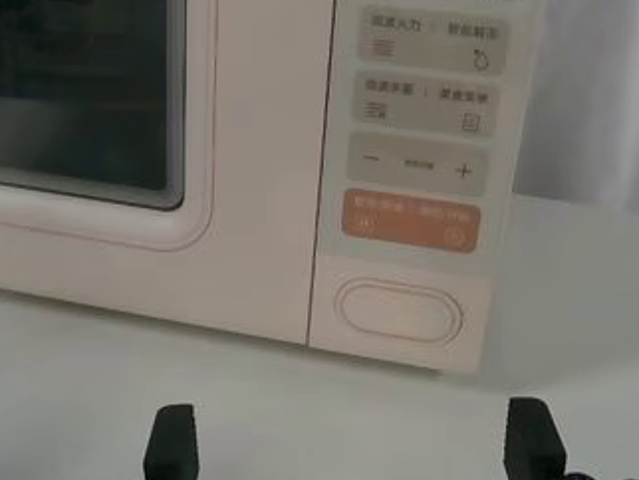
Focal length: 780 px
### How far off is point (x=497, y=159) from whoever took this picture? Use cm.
31.7

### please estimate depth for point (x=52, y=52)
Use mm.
341

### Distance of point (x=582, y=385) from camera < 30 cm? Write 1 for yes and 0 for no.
0

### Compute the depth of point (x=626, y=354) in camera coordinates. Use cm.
42.0

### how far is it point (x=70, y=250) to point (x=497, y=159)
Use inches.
8.1

